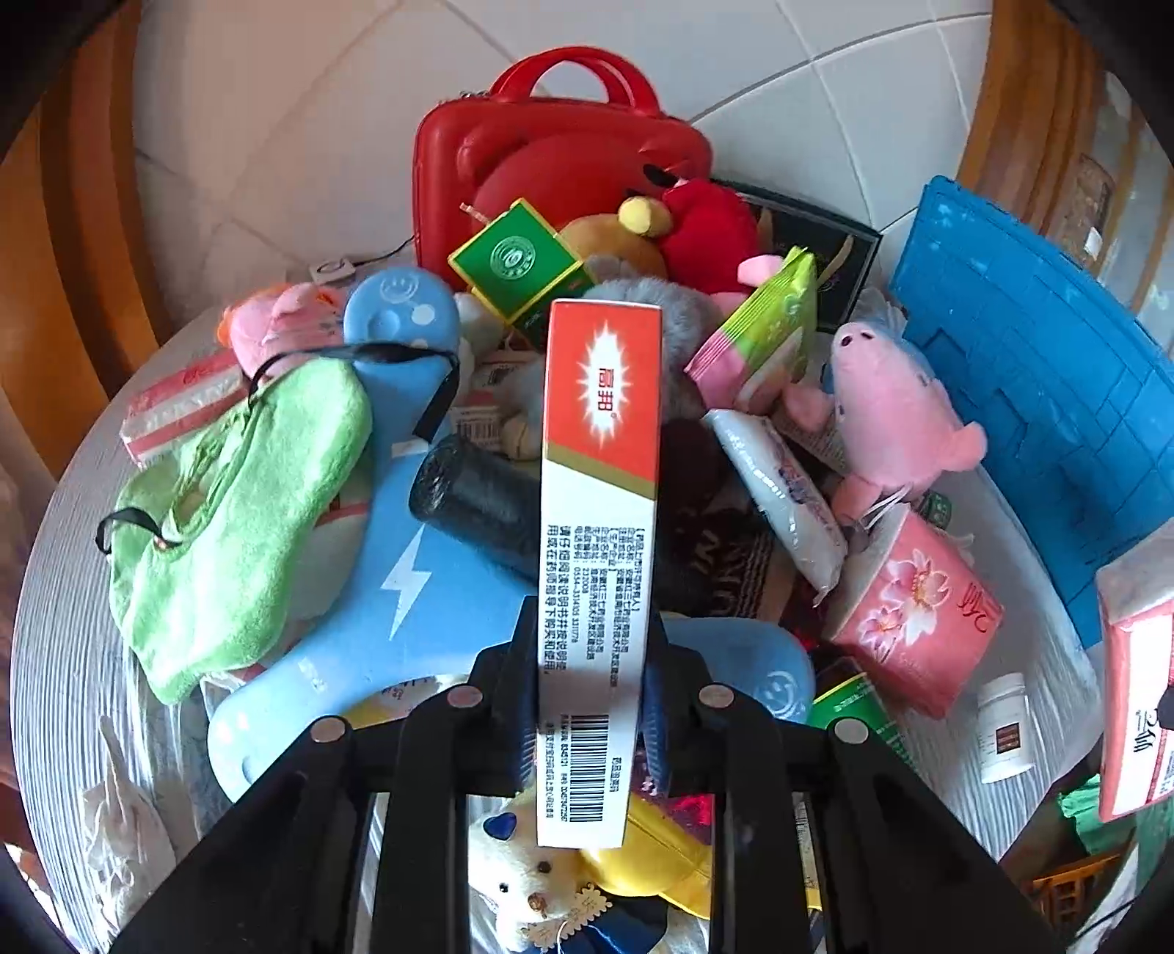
1. Looking at the tall red-and-white medicine box, how wide is it?
2.2 cm
2. What's the depth to the red bear case?
30.4 cm
3. What's the distance to the green cloth from the camera position?
13.9 cm
4. Which one is more in the foreground, the tall red-and-white medicine box or the blue plush pillow?
The tall red-and-white medicine box
5. How far does the camera sit from the pink pig plush?
20.1 cm
6. Could you work out the distance between the blue plush pillow at (411, 572) and the pink pig plush at (895, 418)?
24.7 cm
